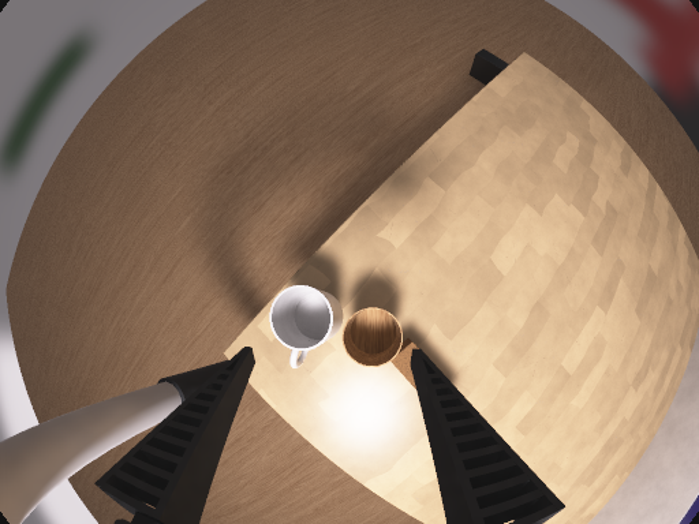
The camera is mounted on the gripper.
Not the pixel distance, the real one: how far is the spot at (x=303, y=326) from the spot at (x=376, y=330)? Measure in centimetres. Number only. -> 12
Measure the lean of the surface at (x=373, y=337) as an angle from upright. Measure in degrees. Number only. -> 90
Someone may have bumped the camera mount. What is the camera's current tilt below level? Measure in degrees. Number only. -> 79
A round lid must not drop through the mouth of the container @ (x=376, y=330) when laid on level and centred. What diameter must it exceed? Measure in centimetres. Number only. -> 7
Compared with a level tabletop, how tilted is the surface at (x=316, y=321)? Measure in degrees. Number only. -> 0
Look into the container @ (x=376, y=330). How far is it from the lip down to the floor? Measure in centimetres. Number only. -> 9
